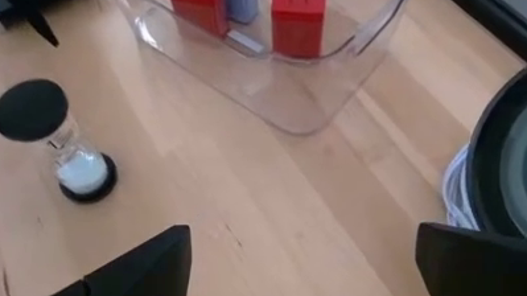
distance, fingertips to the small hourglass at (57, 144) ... 23.6 centimeters
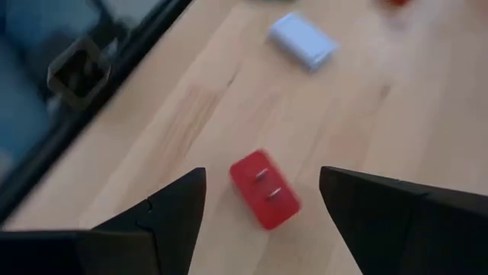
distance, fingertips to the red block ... 4.6 centimeters
